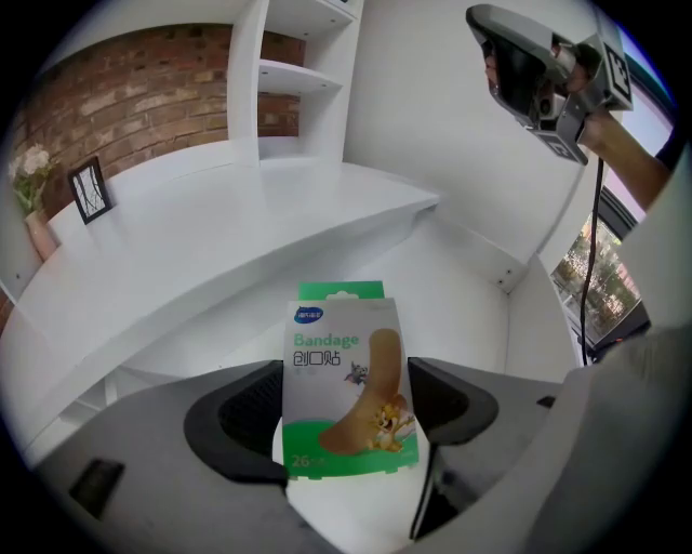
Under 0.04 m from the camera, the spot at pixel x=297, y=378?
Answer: No
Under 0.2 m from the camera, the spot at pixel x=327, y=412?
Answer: Yes
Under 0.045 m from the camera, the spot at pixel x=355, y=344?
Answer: No
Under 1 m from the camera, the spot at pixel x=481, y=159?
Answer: Yes
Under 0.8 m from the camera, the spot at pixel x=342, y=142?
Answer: Yes
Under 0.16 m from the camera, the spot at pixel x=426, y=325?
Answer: No
